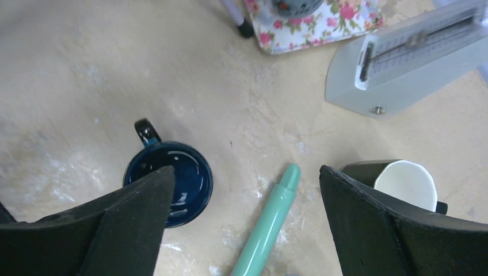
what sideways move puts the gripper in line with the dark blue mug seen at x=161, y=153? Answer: left: 9.2cm
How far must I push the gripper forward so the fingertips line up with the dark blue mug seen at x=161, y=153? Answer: roughly 9.5cm
